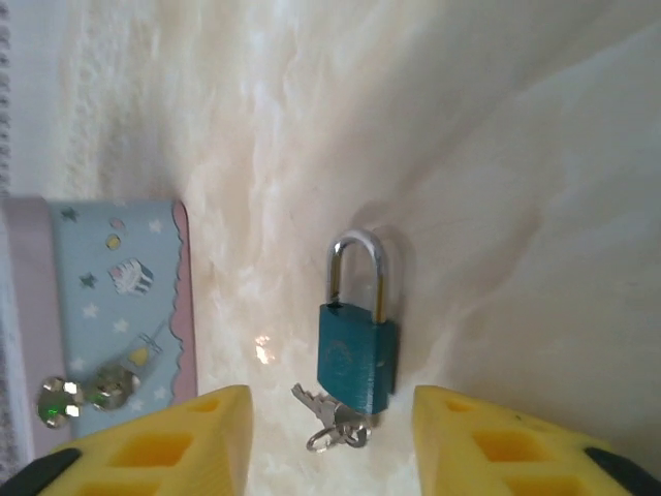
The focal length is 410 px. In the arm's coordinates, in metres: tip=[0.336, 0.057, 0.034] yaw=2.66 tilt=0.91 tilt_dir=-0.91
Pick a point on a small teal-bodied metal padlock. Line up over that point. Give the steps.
Small teal-bodied metal padlock: pixel (356, 358)
Where the gripper would land: (384, 384)
Gap right in the picture ≈ -0.008 m
Gap up in the picture ≈ 0.005 m
Picture right, in the arm's axes = (cos(yaw), sin(yaw)) = (cos(2.66), sin(2.66)) = (-0.886, 0.463)
Picture up, in the arm's axes = (-sin(yaw), cos(yaw)) = (-0.463, -0.886)
Move = gap right × picture right + gap up × picture up = -0.008 × (-0.886, 0.463) + 0.005 × (-0.463, -0.886) = (0.005, -0.008) m
New position = tip + move = (0.336, 0.057) + (0.005, -0.008) = (0.341, 0.049) m
Length of the move = √(0.005² + (-0.008)²) = 0.009 m
Already lined up (within 0.02 m)? 0.009 < 0.02, so yes
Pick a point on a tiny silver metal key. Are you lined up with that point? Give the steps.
Tiny silver metal key: pixel (322, 411)
Where the gripper would land: (384, 384)
Gap right in the picture ≈ -0.034 m
Gap up in the picture ≈ -0.024 m
Picture right, in the arm's axes = (cos(yaw), sin(yaw)) = (cos(2.66), sin(2.66)) = (-0.886, 0.463)
Picture up, in the arm's axes = (-sin(yaw), cos(yaw)) = (-0.463, -0.886)
Move = gap right × picture right + gap up × picture up = -0.034 × (-0.886, 0.463) + (-0.024) × (-0.463, -0.886) = (0.041, 0.006) m
New position = tip + move = (0.336, 0.057) + (0.041, 0.006) = (0.377, 0.063) m
Length of the move = √(0.041² + 0.006²) = 0.041 m
Lined up (within 0.02 m)? 0.041 ≥ 0.02, so no
